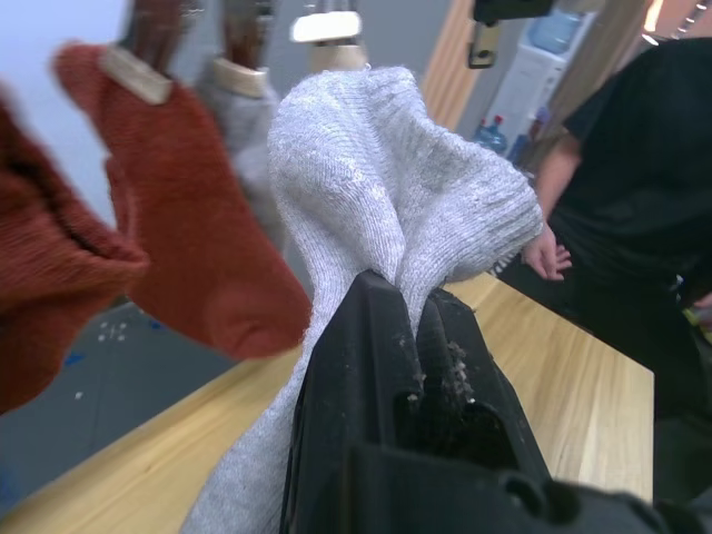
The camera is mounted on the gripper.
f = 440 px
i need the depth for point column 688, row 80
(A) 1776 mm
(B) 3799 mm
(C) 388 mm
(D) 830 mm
(D)
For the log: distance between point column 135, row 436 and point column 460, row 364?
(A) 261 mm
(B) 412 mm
(A)
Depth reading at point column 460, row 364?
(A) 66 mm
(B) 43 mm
(A)
